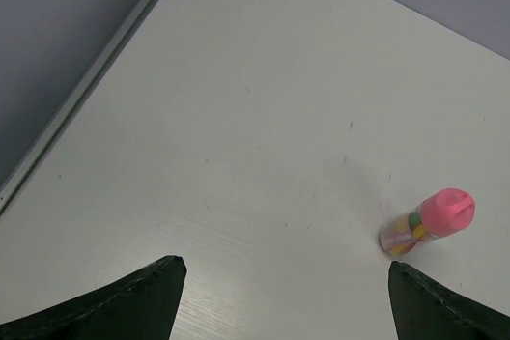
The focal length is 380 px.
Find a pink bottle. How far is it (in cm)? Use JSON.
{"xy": [446, 212], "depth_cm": 34.4}
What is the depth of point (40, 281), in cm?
35.7
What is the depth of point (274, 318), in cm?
40.1
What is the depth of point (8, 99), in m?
0.39
